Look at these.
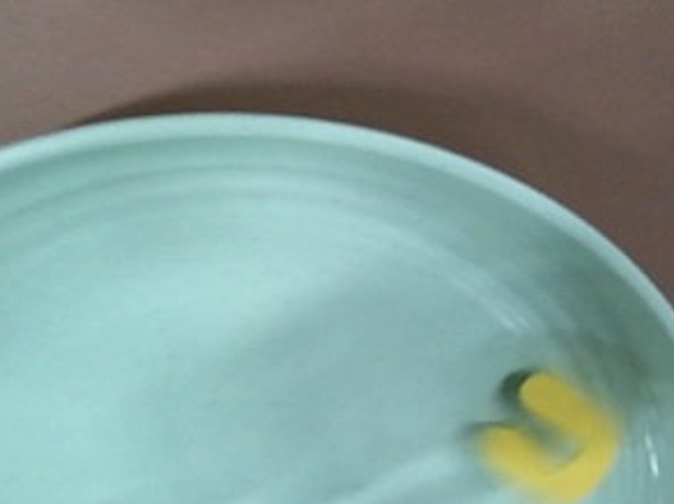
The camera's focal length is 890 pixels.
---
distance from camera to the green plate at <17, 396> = 7 inches
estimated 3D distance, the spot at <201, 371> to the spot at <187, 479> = 1 inch
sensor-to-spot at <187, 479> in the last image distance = 7 inches
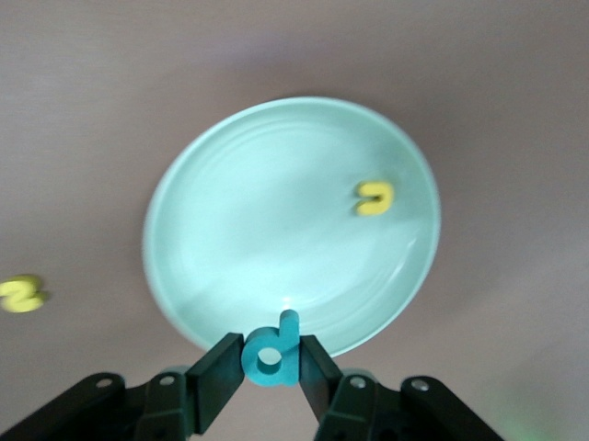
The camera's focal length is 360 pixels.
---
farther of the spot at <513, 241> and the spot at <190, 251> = The spot at <513, 241>
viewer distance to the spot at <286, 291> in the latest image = 11 inches
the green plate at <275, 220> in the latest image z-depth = 10 inches
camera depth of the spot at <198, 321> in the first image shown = 7 inches
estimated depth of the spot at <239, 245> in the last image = 10 inches
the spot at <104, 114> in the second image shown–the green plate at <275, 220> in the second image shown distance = 5 inches
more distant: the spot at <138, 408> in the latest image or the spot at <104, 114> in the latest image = The spot at <104, 114> in the latest image
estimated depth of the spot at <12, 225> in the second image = 9 inches
